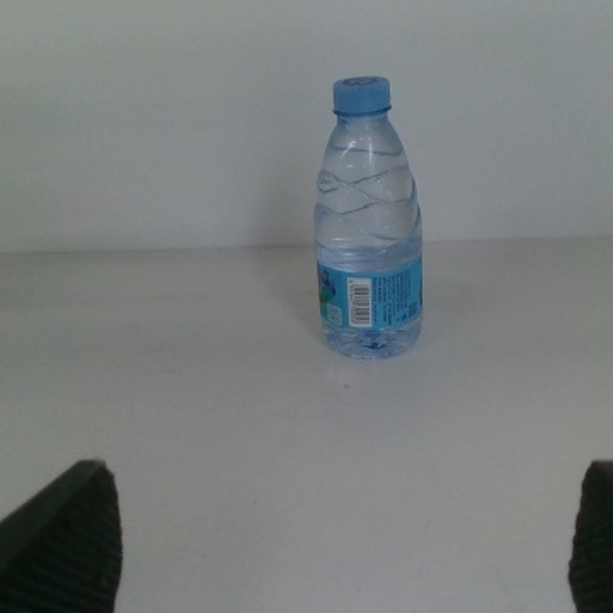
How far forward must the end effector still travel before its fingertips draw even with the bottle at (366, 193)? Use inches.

About 13.4 in.

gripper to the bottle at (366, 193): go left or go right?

Right, I think.

